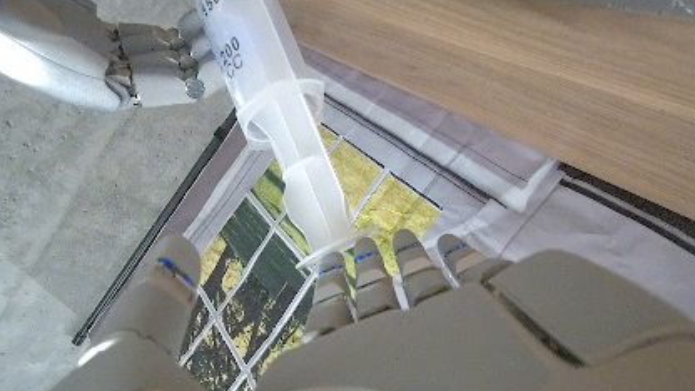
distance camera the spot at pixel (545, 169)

487 mm.

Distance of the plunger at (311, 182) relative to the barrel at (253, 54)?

74 mm.

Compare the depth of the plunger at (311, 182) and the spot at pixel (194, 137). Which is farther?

The spot at pixel (194, 137).

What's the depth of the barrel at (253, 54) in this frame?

209 mm.

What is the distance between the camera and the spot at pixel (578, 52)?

305 mm.

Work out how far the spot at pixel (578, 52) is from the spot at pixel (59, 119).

878 mm.

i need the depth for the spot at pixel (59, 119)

766 mm.

